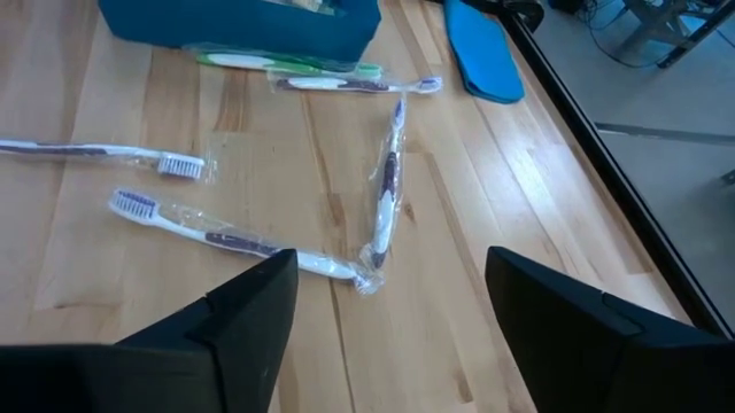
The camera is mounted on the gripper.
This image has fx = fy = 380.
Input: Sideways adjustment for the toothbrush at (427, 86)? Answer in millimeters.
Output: Probably 59 millimeters to the right.
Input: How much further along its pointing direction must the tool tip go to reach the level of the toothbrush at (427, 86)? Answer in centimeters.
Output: 34.6 centimeters.
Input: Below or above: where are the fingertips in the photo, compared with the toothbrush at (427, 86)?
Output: The fingertips appear below the toothbrush at (427, 86) in the photo.
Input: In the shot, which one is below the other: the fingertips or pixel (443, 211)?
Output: In the shot, the fingertips are below pixel (443, 211).
